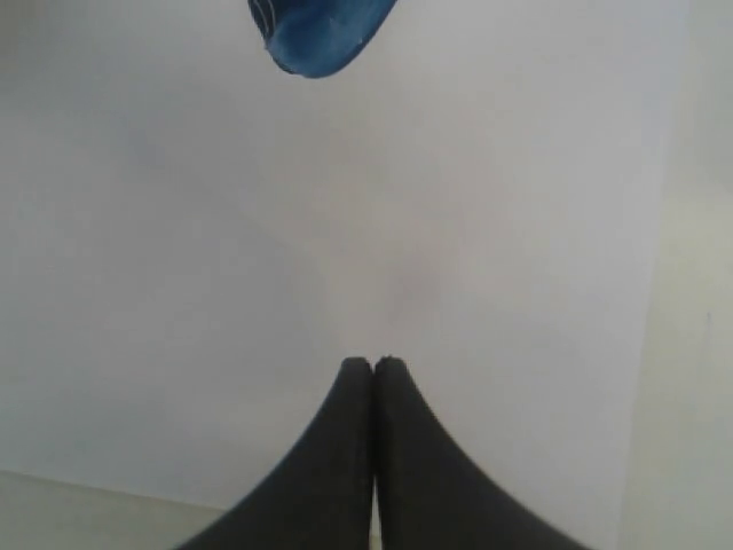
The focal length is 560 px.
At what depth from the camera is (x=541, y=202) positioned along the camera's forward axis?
0.172 meters

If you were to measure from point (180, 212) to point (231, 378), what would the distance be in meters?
0.039

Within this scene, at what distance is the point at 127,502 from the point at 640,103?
7.56 inches

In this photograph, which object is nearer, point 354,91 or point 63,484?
point 63,484

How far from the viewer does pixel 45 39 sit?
12.0 centimetres

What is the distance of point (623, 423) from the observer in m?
0.173

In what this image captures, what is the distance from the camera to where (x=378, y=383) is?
102 mm

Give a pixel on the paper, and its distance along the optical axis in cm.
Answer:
(493, 229), 16.4 cm

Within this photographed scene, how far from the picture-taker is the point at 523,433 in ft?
0.517

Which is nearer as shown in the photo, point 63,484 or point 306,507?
point 306,507

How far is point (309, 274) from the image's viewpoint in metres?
0.139

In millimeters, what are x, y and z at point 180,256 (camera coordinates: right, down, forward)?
(-42, 2, 127)

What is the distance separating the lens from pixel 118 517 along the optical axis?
0.115m

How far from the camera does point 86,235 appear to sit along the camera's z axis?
12.0 cm

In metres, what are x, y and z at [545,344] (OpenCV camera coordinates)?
(0.053, 0.028, 0.165)

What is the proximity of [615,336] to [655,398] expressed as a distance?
0.080 feet

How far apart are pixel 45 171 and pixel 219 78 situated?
0.044 meters

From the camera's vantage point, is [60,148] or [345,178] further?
[345,178]
